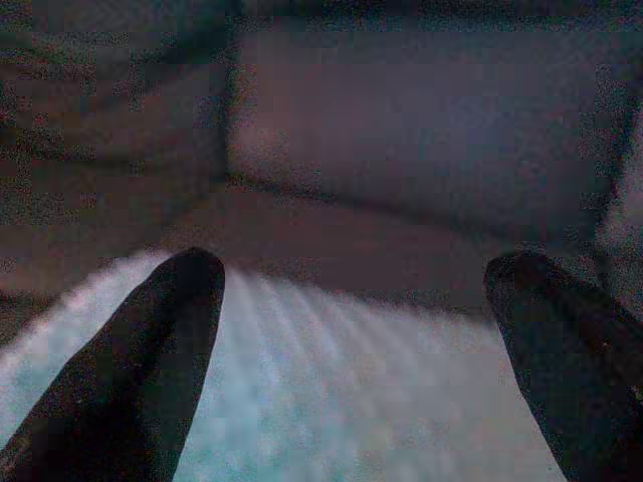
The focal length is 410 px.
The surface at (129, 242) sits 51 cm from the camera.
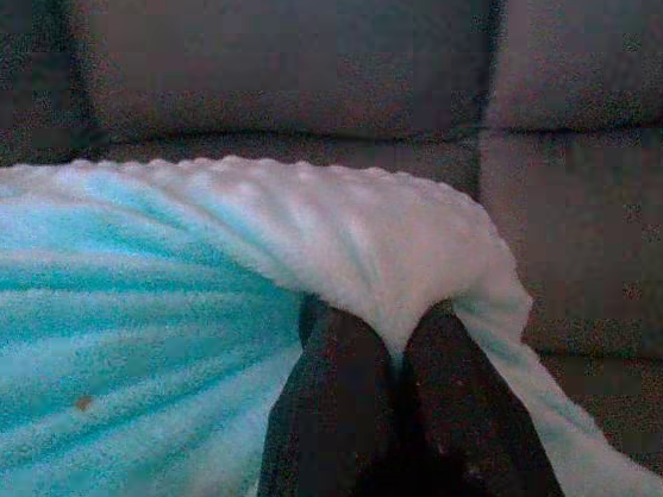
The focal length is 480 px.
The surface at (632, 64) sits 50 cm from the camera.
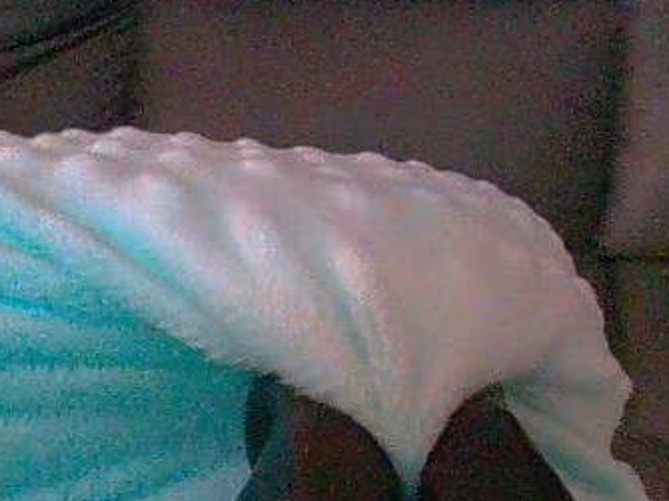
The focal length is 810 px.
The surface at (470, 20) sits 86 cm from the camera.
